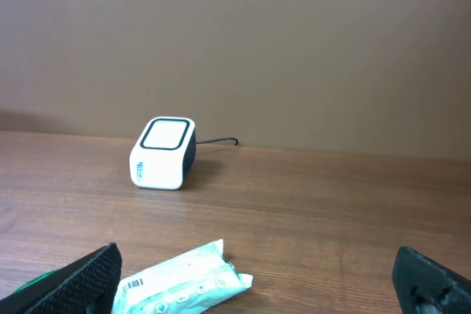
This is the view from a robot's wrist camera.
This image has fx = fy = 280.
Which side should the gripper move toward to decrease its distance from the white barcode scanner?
left
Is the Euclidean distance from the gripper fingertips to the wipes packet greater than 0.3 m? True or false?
False
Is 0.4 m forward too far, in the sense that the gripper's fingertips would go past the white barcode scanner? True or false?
True
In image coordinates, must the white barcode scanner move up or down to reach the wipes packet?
down
